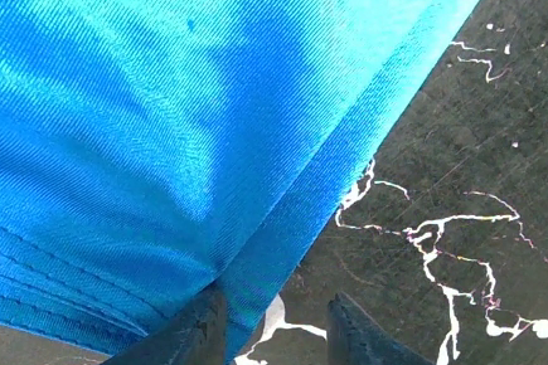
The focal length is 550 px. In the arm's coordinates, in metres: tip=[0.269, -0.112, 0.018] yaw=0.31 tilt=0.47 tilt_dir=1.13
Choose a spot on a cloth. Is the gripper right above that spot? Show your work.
Cloth: at (81, 107)
Where the gripper would land: (270, 293)
Gap right in the picture ≈ -0.041 m
Gap up in the picture ≈ 0.057 m
Picture right, in the arm's axes = (cos(yaw), sin(yaw)) = (cos(0.31), sin(0.31)) = (0.952, 0.305)
Picture up, in the arm's axes = (-sin(yaw), cos(yaw)) = (-0.305, 0.952)
Move = gap right * picture right + gap up * picture up = -0.041 * (0.952, 0.305) + 0.057 * (-0.305, 0.952) = (-0.056, 0.042) m
Target = tip + move = (0.269, -0.112) + (-0.056, 0.042) = (0.213, -0.070) m
Distance to move = sqrt((-0.056)^2 + 0.042^2) = 0.070 m
Lined up (within 0.02 m)? 0.070 >= 0.02, so no
